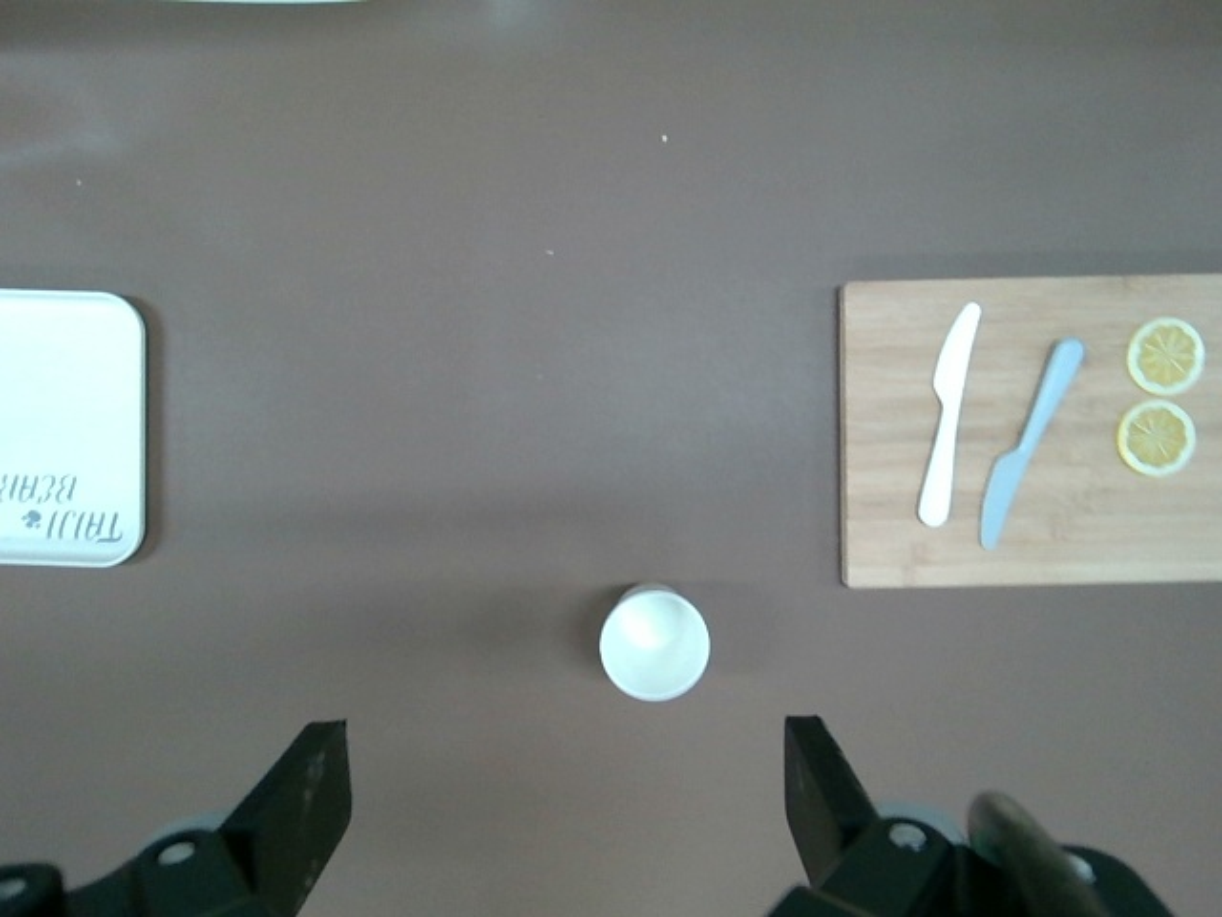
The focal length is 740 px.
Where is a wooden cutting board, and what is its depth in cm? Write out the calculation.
Pixel: (1093, 520)
Edge pixels: (1030, 279), (1033, 583)
Size in pixels = √((1033 − 1030)² + (583 − 279)²) = 304 px
True size ≈ 23.8 cm
Depth = focal length × true size ÷ size in pixels = 740 × 23.8 ÷ 304 = 57.9 cm
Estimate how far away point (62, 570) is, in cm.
60.0
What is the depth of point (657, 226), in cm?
58.4
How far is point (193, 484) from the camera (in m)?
0.60
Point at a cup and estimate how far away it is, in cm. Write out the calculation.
Pixel: (655, 635)
Edge pixels: (609, 615), (699, 675)
Size in pixels = √((699 − 609)² + (675 − 615)²) = 108 px
True size ≈ 7.9 cm
Depth = focal length × true size ÷ size in pixels = 740 × 7.9 ÷ 108 = 54.1 cm
